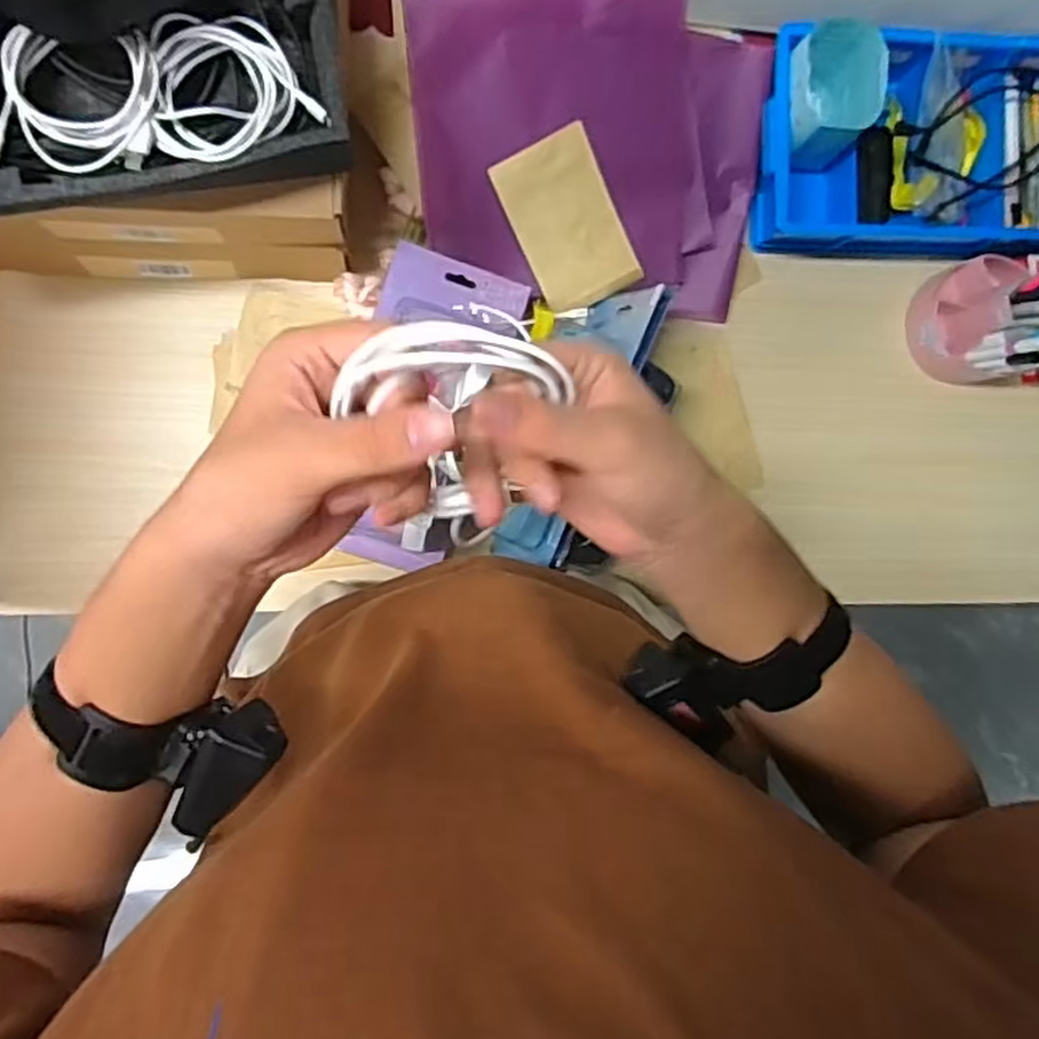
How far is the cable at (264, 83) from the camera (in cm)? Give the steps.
Endpoints: (150, 119), (329, 119)
True size ≈ 12.7 cm
Size in pixels = 329 - 150 = 179 px
Focal length ≈ 780 px
Distance from the camera = focal length × true size / size in pixels = 780 × 12.7 / 179 = 55.3 cm
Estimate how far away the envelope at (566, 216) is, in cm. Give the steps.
Endpoints: (532, 144), (601, 300)
True size ≈ 16.8 cm
Size in pixels = √((601 - 532)² + (300 - 144)²) = 171 px
Distance from the camera = focal length × true size / size in pixels = 780 × 16.8 / 171 = 76.6 cm
